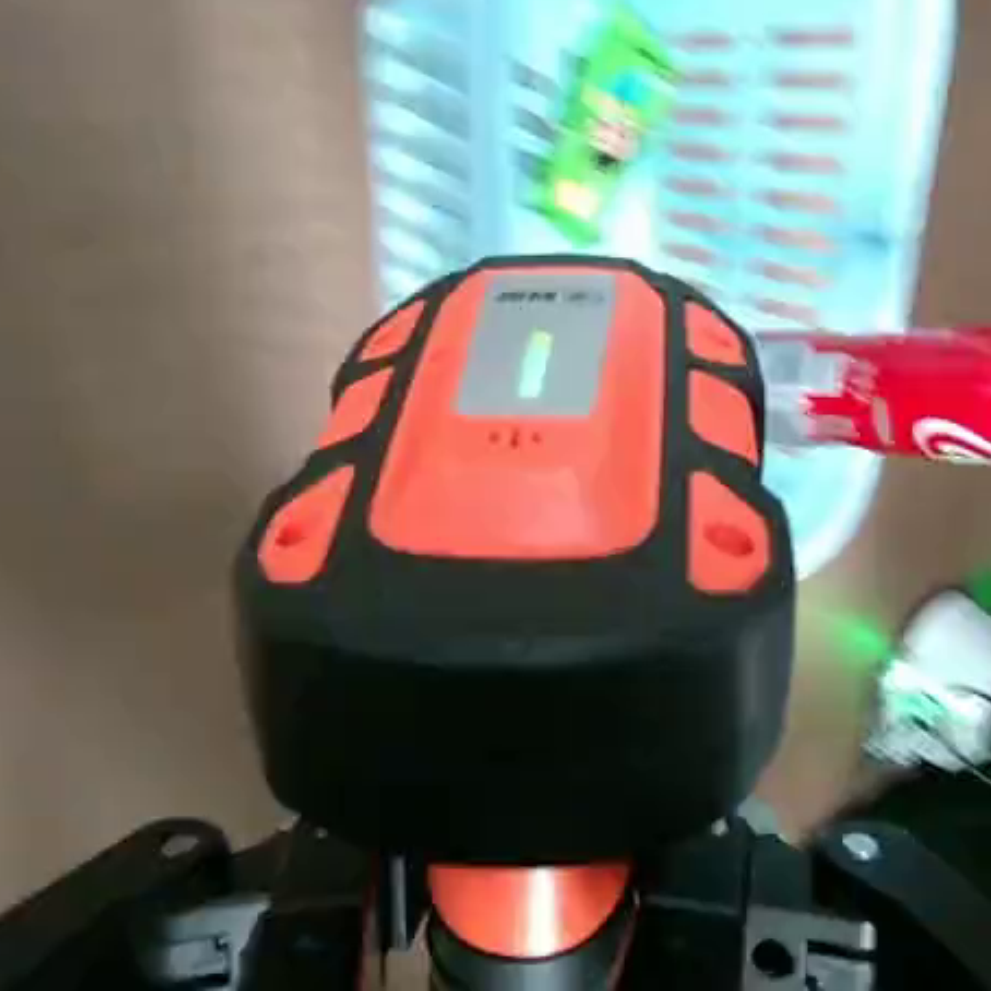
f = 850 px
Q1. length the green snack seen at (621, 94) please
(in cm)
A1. 11.6 centimeters, roughly.

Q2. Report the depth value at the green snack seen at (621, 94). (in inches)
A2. Estimated at 18.6 inches.

